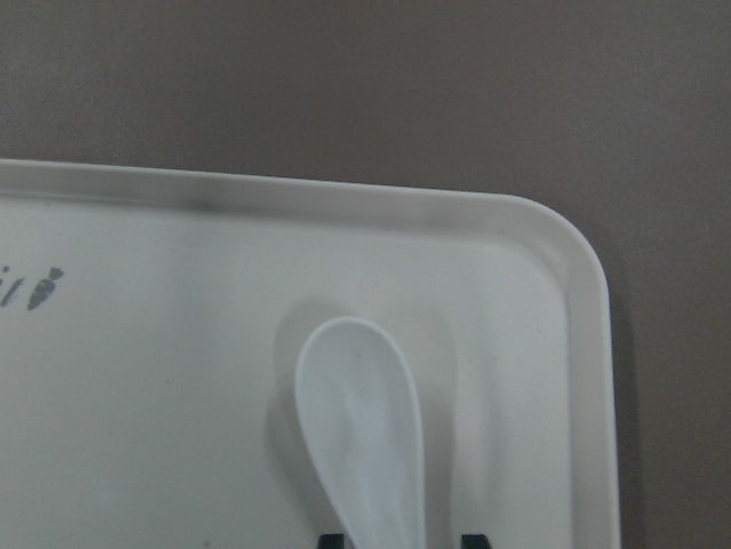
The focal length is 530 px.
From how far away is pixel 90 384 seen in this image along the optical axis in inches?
7.02

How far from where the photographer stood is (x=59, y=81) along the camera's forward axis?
22.4cm

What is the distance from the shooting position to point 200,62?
0.740ft

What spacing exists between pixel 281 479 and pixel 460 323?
77mm

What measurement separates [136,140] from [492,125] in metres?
0.142

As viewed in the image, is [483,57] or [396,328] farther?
[483,57]

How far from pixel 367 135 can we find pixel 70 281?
0.123 metres

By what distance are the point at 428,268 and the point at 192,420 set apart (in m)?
0.095

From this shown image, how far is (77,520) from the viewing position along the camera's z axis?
0.538 ft

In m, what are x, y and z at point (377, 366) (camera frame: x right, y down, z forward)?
(0.004, 0.029, 0.173)

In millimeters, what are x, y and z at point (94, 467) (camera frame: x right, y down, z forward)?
(-87, 61, 169)

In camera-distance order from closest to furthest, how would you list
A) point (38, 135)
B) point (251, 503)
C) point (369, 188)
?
point (251, 503) → point (369, 188) → point (38, 135)

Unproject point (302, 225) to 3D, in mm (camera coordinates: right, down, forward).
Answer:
(-24, -19, 195)

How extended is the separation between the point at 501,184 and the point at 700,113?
0.283ft

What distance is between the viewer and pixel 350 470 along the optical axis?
0.525 feet

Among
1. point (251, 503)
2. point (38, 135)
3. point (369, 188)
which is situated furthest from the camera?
point (38, 135)

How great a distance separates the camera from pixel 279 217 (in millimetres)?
196

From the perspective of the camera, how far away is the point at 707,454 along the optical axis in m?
0.166

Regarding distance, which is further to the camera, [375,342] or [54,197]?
[54,197]

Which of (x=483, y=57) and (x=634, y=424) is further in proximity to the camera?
(x=483, y=57)

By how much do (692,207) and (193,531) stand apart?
0.204 m

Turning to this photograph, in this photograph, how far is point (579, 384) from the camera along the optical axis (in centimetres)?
17.2

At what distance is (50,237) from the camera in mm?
197
